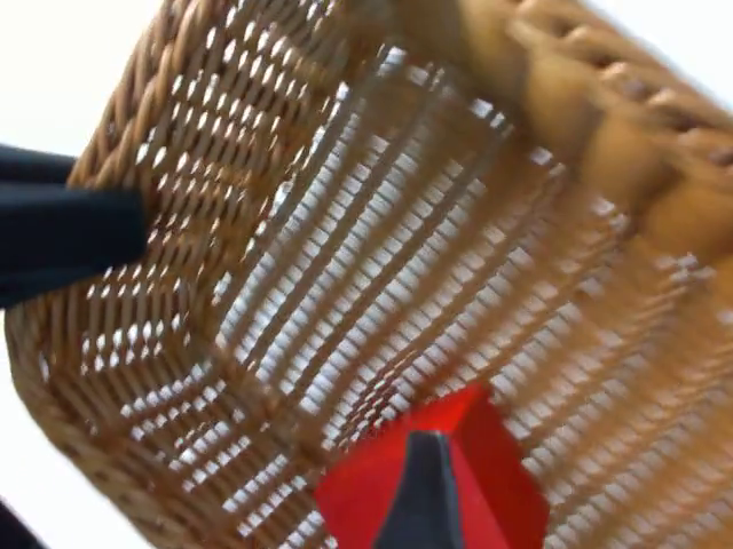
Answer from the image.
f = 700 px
**Is it the point at (x=332, y=451) or the point at (x=433, y=490) that's farther from the camera?
A. the point at (x=332, y=451) B. the point at (x=433, y=490)**
A

**How far is the point at (x=321, y=448) from me, looking through this camera?
A. 12.0 inches B. 18.3 inches C. 28.0 inches D. 42.8 inches**
A

**Which one is farther, camera-wise: the point at (x=120, y=122) or the point at (x=75, y=439)?
A. the point at (x=75, y=439) B. the point at (x=120, y=122)**
A

**Quick one: depth of the point at (x=29, y=191)?
A. 29.0 inches B. 7.6 inches C. 3.9 inches D. 14.8 inches**
B

**Quick one: depth of the point at (x=418, y=524)?
A. 3.4 inches B. 0.4 inches C. 0.8 inches D. 1.6 inches**
A

**How far is the point at (x=321, y=448) to the point at (x=75, y=439)?
A. 1.8 inches B. 0.4 inches C. 0.9 inches D. 4.0 inches**
D

